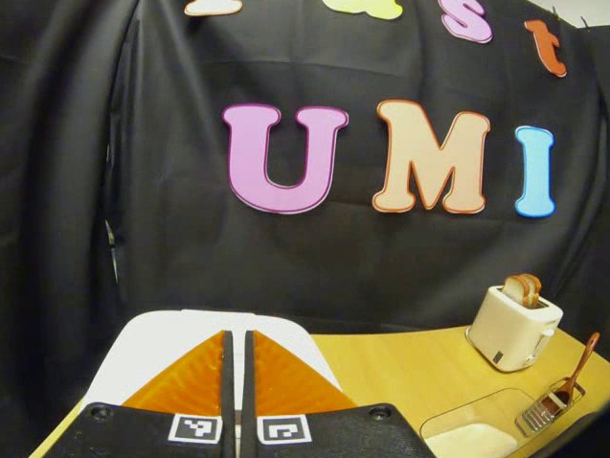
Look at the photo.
Find the distance between the point at (x=485, y=125) and the wooden table seen at (x=395, y=371).
[A] 1330 mm [B] 702 mm
=> [B] 702 mm
What depth would a depth sensor at the camera report for the wooden table seen at (x=395, y=371)?
[A] 1912 mm [B] 1020 mm [C] 290 mm [D] 544 mm
=> [D] 544 mm
Guess how far the point at (x=196, y=134) is from the lens.
[A] 675 mm [B] 1119 mm [C] 1856 mm [D] 3079 mm
=> [A] 675 mm
Can you tell how far the point at (x=212, y=77) is from the camera?
[A] 658 mm [B] 427 mm
=> [A] 658 mm
Please report the distance between the lens and the point at (x=92, y=317).
[A] 625 mm [B] 1238 mm
=> [A] 625 mm
Length of the straight line joining the point at (x=288, y=135) and the point at (x=435, y=21)?
[A] 380 mm [B] 589 mm [C] 912 mm
=> [B] 589 mm
